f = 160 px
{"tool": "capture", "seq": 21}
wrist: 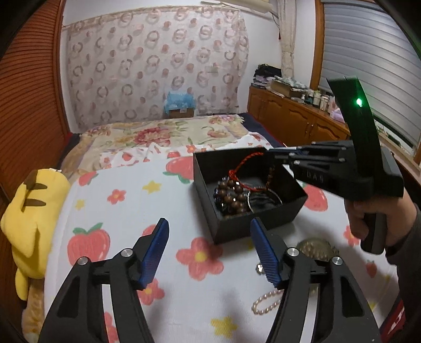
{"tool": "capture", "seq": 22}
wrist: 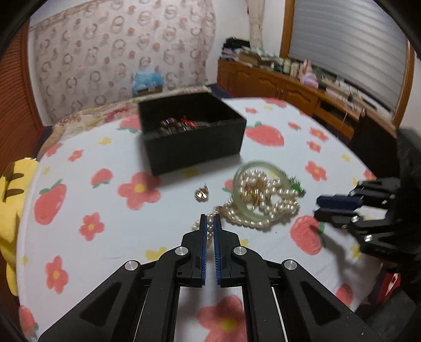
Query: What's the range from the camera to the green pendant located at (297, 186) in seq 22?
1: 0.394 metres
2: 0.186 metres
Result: 2: 0.186 metres
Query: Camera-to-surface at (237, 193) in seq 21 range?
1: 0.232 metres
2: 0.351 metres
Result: 1: 0.232 metres
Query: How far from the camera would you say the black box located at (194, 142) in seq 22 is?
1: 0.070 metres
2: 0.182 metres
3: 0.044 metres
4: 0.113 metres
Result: 2: 0.182 metres
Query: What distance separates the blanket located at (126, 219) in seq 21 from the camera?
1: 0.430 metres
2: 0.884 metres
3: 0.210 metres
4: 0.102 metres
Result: 3: 0.210 metres
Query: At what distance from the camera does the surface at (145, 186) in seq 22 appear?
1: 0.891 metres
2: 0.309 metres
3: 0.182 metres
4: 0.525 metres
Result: 3: 0.182 metres
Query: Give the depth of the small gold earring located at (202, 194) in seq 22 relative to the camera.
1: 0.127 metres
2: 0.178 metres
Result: 2: 0.178 metres
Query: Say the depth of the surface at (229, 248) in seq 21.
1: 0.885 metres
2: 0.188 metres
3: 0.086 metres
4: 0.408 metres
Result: 2: 0.188 metres
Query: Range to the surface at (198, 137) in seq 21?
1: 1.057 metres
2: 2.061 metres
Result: 1: 1.057 metres
